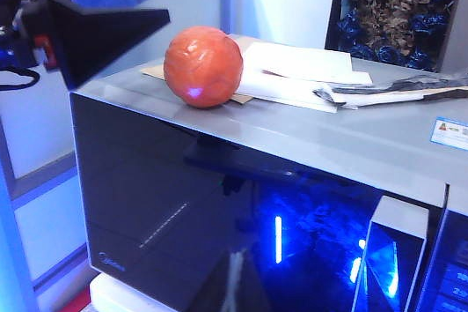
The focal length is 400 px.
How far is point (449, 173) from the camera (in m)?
0.318
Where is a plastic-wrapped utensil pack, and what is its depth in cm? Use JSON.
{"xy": [407, 88], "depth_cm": 45.5}
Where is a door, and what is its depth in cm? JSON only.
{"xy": [189, 198], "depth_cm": 38.7}
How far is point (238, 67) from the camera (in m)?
0.381
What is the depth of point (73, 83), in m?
0.274
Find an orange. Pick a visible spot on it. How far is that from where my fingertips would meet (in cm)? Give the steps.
Where the fingertips would meet: pixel (235, 256), depth ≈ 9.6 cm
Orange: pixel (203, 65), depth ≈ 35.5 cm
Forward = object depth − fingertip depth = 35.5 − 9.6 = 25.9 cm
Right of the fingertips ≈ -5.2 cm
Down from the fingertips ≈ -6.8 cm
Distance = √(forward² + right² + down²) = √(25.9² + (-5.2)² + (-6.8)²) = 27.3 cm
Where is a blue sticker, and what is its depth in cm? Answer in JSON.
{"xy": [457, 135], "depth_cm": 37.9}
